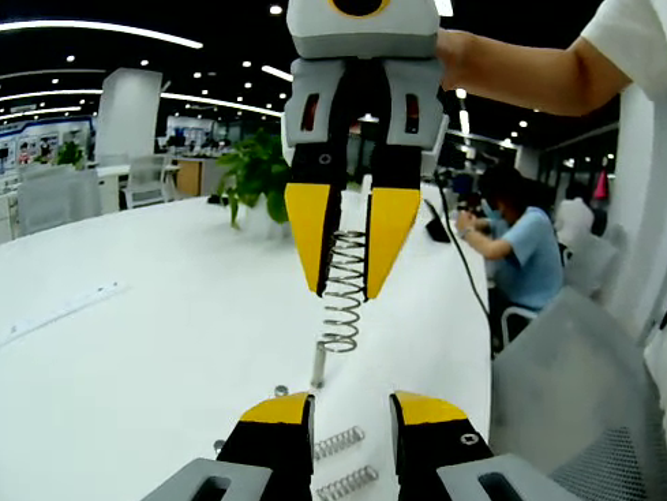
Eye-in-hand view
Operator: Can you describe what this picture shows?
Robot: A gripper with yellow-tipped fingers holds a metal spring above a white table in an office, with more small metal parts on the table and a person in a blue shirt sitting nearby.
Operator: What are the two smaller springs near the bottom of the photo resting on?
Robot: They are resting on the white table.
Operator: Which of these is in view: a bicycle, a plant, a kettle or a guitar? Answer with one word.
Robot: Plant
Operator: Farther one, the spot at (458, 56) or the point at (318, 366)?
Robot: The point at (318, 366)
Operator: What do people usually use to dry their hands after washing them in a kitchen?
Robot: A towel
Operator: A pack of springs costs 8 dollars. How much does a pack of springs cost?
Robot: A pack of springs costs 8 dollars.
